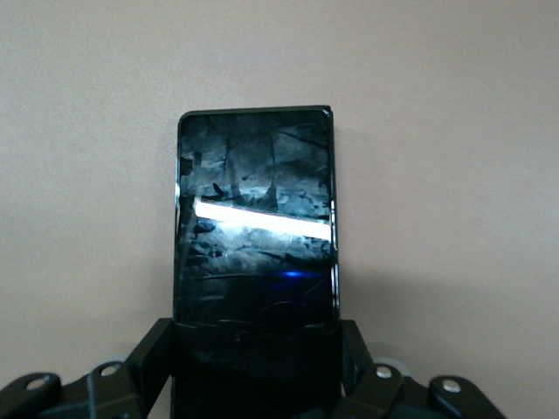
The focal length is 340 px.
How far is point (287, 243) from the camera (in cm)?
14.7
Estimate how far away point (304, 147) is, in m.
0.151
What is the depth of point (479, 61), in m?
0.173
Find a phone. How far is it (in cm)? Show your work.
Location: (257, 296)
Edge pixels: (256, 109), (256, 399)
Span in pixels = 399 − 109 = 290 px
Actual span ≈ 12.6 cm
Depth = focal length × actual span ÷ span in pixels = 340 × 12.6 ÷ 290 = 14.8 cm
